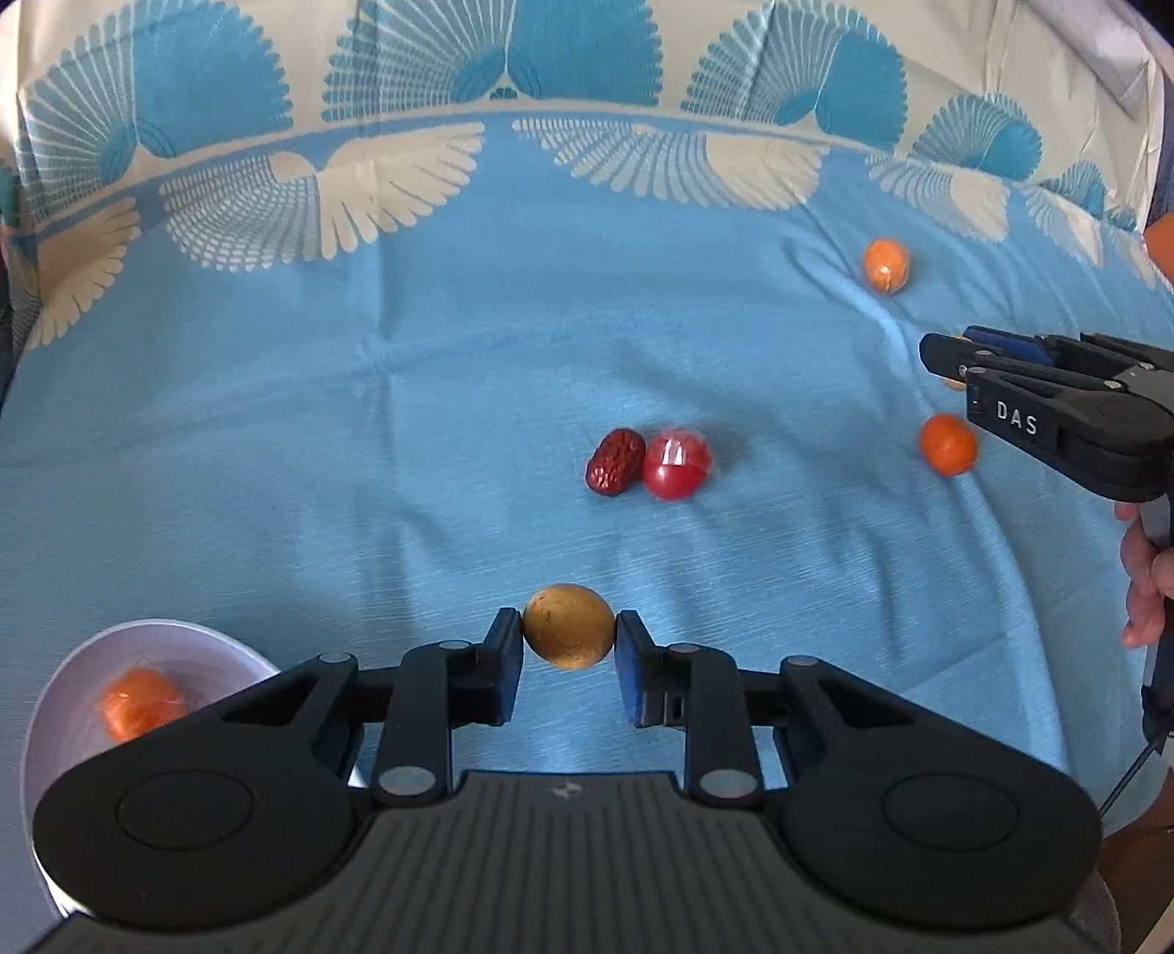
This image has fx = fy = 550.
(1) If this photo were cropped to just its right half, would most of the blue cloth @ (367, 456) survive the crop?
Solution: no
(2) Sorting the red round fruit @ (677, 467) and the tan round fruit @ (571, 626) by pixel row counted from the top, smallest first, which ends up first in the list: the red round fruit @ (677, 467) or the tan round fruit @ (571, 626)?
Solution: the red round fruit
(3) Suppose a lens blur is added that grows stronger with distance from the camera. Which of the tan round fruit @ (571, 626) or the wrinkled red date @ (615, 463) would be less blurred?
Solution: the tan round fruit
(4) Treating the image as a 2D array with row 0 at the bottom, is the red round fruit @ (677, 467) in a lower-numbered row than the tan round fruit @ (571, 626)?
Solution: no
